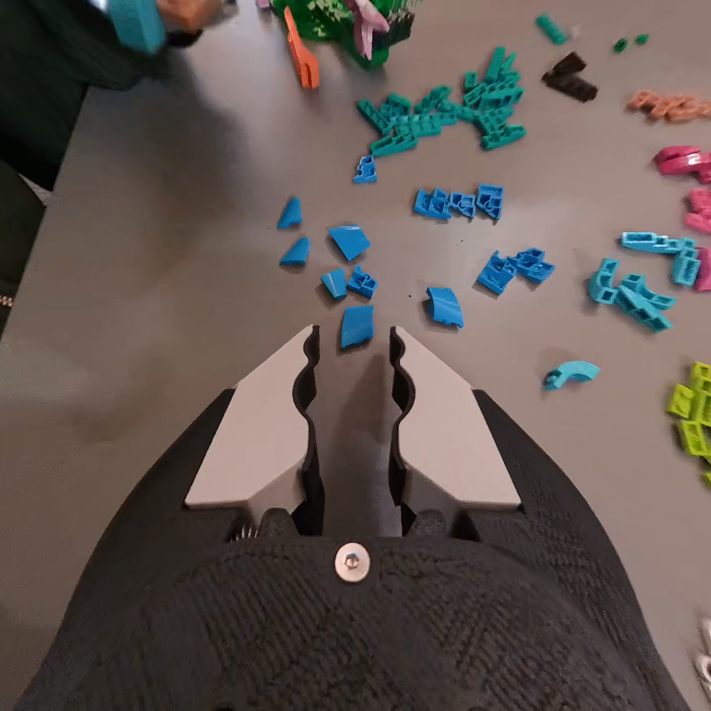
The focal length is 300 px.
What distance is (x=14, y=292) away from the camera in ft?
0.605

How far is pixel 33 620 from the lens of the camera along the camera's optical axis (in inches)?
4.97

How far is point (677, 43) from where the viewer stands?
0.794 ft

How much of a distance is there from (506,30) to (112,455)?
1.344ft

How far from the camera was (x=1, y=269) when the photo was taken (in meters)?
0.178

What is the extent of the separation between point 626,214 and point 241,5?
1.115ft

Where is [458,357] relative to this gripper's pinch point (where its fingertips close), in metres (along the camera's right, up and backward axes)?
(0.057, -0.015, -0.010)

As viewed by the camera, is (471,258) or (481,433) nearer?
(481,433)

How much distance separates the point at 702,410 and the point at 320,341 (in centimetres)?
20.1

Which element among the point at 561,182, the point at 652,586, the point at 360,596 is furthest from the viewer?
the point at 561,182

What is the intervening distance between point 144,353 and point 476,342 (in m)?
0.182

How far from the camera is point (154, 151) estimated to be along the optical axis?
0.201 m

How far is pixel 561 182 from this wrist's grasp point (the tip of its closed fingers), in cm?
17.8

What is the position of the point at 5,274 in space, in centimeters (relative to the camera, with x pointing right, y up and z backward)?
(-21.2, 4.9, -18.0)

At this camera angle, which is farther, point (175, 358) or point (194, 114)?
point (194, 114)

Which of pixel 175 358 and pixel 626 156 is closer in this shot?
pixel 175 358

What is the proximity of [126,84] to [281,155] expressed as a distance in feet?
0.426

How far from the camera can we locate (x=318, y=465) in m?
0.142

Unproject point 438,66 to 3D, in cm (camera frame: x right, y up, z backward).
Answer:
(6.4, 22.3, -23.0)

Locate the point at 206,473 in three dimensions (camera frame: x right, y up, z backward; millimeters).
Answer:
(-34, -27, -69)

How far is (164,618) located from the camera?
4.4cm

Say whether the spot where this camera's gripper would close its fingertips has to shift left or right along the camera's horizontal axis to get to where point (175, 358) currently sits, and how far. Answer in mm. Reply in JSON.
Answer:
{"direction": "left", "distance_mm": 96}

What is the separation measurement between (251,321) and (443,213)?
13.4 cm

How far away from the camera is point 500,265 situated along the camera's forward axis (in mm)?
178

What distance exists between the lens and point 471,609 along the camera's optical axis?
45 mm

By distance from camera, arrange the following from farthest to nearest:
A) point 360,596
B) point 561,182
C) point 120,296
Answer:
1. point 561,182
2. point 120,296
3. point 360,596

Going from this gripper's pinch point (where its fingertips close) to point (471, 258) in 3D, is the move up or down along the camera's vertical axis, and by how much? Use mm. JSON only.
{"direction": "up", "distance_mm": 45}
